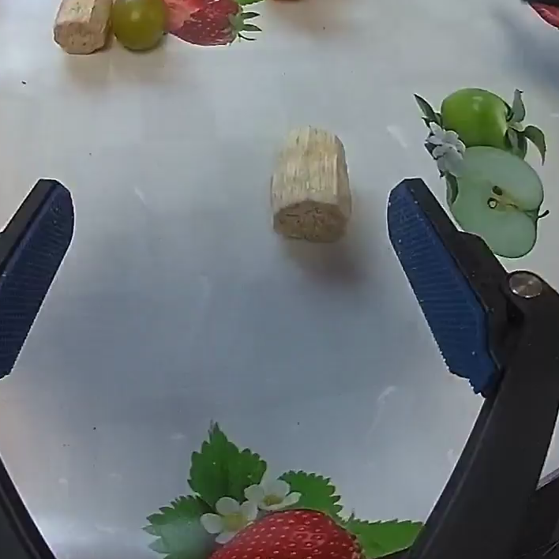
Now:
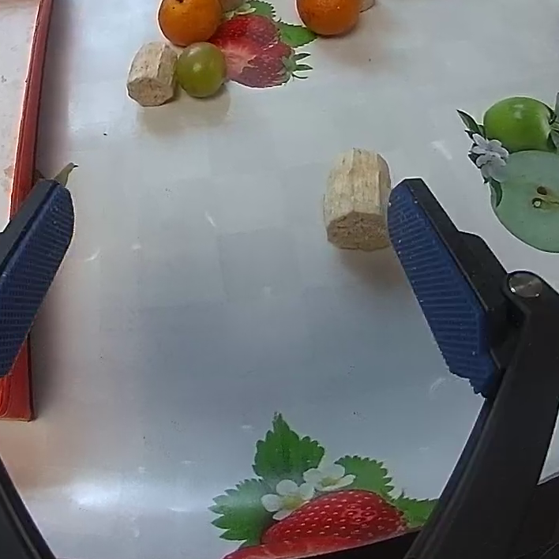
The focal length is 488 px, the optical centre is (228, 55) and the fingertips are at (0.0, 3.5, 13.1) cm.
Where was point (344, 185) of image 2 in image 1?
[299, 168]
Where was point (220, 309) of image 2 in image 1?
[150, 297]
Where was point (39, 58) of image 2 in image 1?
out of view
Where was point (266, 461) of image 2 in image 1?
[203, 476]
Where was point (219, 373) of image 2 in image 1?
[147, 374]
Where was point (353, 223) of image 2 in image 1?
[305, 212]
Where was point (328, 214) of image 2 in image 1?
[278, 199]
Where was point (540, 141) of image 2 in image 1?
[497, 138]
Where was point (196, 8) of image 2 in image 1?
out of view
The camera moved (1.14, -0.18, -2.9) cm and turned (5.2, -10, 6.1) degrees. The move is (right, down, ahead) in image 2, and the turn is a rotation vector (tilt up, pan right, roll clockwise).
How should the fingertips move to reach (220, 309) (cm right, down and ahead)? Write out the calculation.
Same point in image 1: (150, 297)
Lens distortion: large, but it has little effect on this depth
Without the rotation = (150, 297) rotated by (-5.2, 10, -6.1) degrees = (264, 355)
Parallax in y = 355 − 309 = 46 px
Pixels from centre = 355 − 55 = 300 px
Depth = (focal length × move down − pixels from centre × move ahead) / parallax = (488 × (-0.18) − 300 × (-2.9)) / 46 = (-87.84 − (-870)) / 46 = 782.16 / 46 = 17.0 cm
Right of the camera ≈ -0.3 cm
Down from the camera ≈ 9.8 cm
From the fingertips = (right, down, depth) − fingertips = (-0.3, 9.8, 17.0) − (0.0, 3.5, 13.1) = (-0.3, 6.3, 3.9) cm
Would closing now pinch that exact spot? no
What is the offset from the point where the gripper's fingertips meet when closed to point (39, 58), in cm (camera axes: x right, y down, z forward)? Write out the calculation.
Same point in image 1: out of view, so can't triangulate
Depth by eye ≈ 25.2 cm
Right of the camera ≈ -10.3 cm
Down from the camera ≈ 0.1 cm
From the fingertips = (right, down, depth) − fingertips = (-10.3, 0.1, 25.2) − (0.0, 3.5, 13.1) = (-10.3, -3.4, 12.1) cm
Would closing now pinch that exact spot? no
